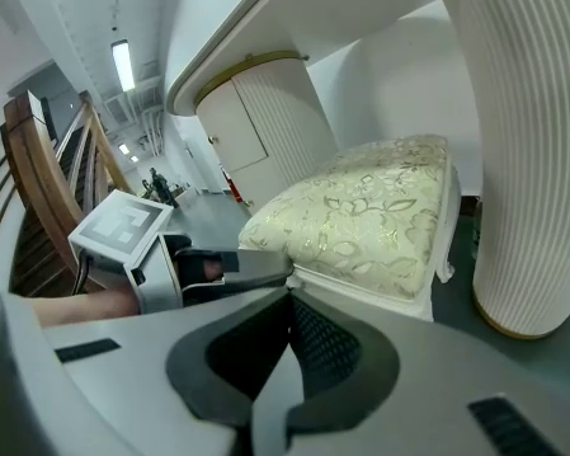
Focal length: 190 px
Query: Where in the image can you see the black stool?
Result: not in the image
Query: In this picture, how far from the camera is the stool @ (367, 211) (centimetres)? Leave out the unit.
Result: 17.8
